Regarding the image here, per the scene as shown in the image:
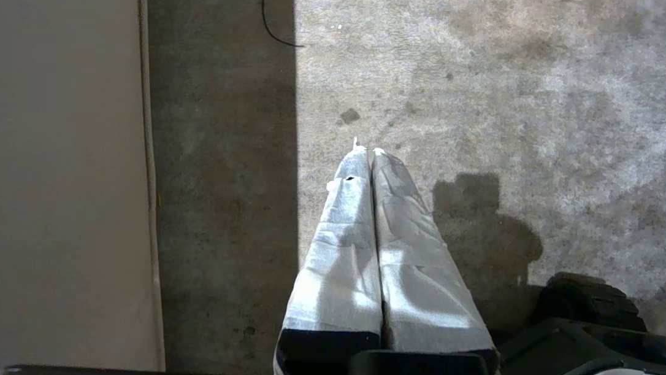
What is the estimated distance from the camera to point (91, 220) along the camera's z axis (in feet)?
0.853

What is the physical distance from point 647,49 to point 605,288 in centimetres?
31.3

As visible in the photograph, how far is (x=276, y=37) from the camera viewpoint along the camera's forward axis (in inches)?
19.97

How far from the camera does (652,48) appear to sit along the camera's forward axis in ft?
1.670

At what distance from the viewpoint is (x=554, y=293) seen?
0.524 meters

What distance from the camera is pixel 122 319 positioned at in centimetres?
31.2

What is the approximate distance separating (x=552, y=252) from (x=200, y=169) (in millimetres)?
495

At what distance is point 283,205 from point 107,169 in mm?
279

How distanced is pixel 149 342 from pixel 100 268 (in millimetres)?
131

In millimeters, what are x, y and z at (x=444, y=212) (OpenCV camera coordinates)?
(152, 33, 541)

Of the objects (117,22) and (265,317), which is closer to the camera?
(117,22)

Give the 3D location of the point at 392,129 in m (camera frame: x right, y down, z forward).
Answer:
(0.079, -0.077, 0.525)

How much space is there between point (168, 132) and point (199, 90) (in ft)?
0.224

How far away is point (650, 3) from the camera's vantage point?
0.501 m

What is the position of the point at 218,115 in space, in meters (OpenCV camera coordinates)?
(-0.151, -0.095, 0.521)

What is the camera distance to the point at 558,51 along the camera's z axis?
20.07 inches

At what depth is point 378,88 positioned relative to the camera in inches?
20.38

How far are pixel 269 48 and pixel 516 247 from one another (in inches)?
16.87

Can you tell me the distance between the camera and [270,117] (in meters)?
0.522

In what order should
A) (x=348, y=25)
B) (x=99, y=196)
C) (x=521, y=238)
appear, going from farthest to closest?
(x=521, y=238), (x=348, y=25), (x=99, y=196)

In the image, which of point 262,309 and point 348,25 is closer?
point 348,25

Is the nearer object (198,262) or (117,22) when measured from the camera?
(117,22)

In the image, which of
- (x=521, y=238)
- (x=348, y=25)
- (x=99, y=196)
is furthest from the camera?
(x=521, y=238)
